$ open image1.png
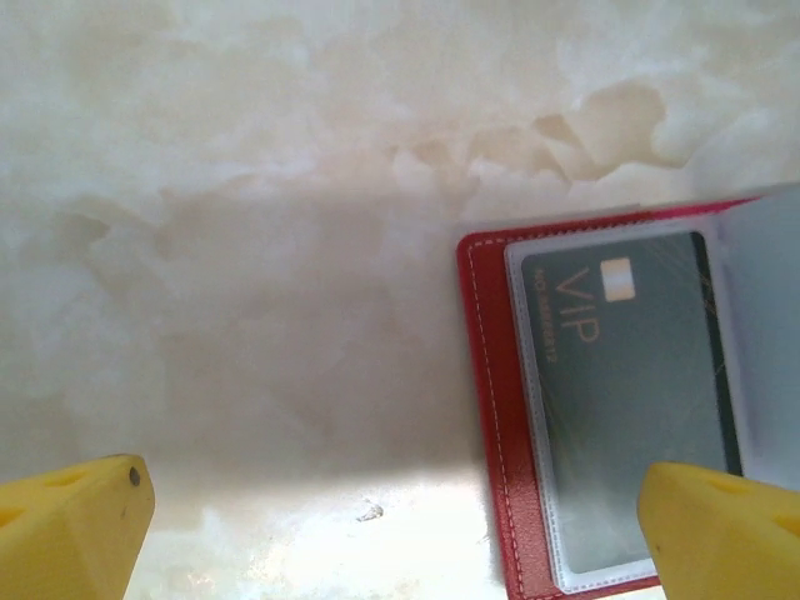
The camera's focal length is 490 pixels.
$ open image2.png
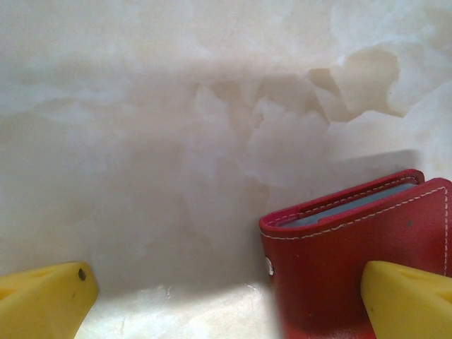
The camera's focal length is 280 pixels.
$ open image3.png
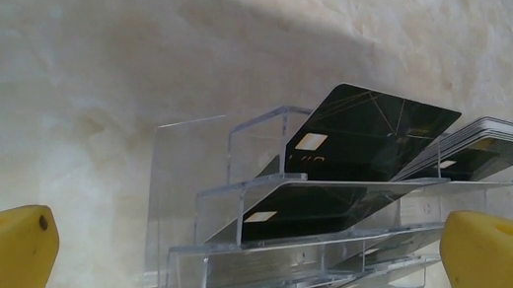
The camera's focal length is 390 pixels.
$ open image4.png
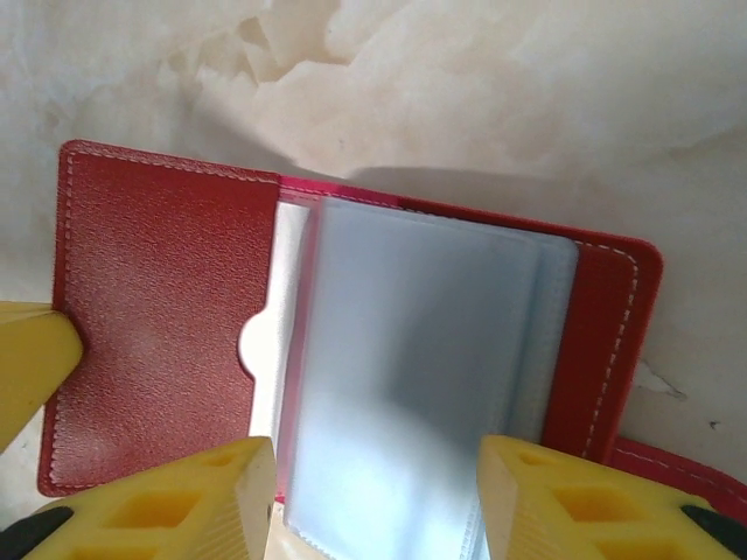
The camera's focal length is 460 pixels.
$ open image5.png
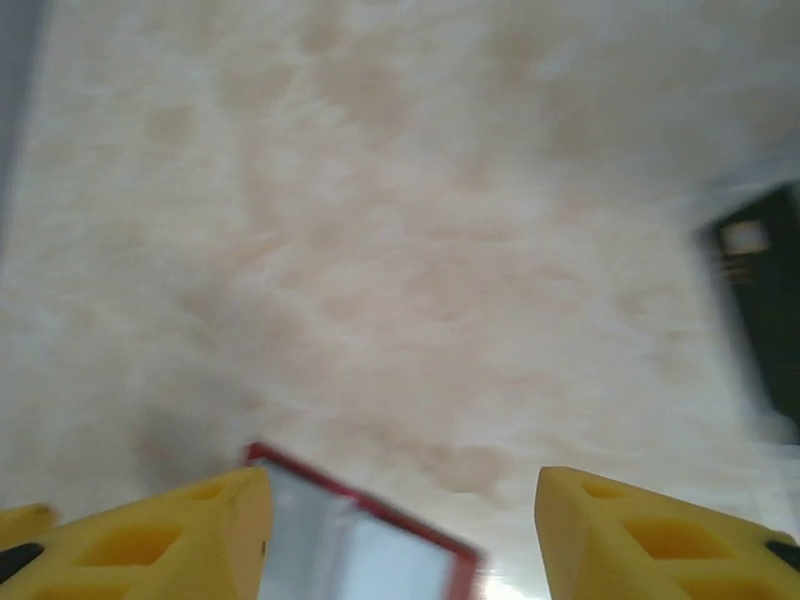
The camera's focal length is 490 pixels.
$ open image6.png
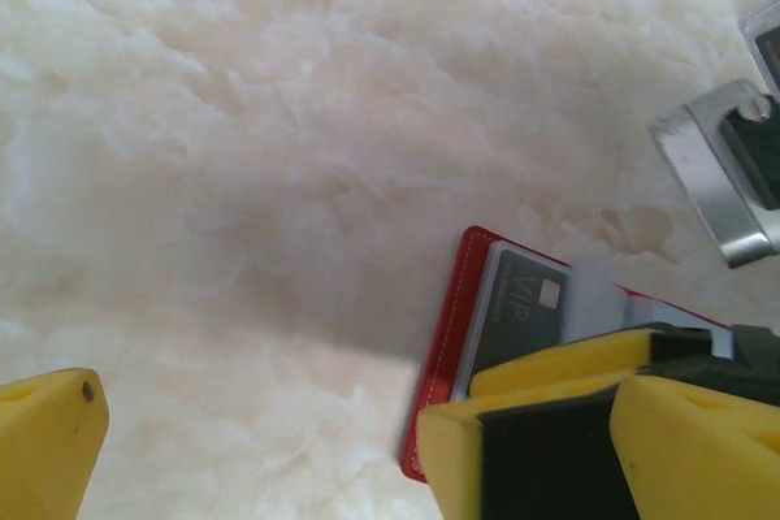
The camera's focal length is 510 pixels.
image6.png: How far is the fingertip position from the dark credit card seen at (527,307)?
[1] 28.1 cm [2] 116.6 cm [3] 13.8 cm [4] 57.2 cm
[3] 13.8 cm
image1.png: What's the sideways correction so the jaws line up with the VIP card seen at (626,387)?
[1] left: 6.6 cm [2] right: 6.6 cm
[2] right: 6.6 cm
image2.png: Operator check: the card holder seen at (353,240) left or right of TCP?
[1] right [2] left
[1] right
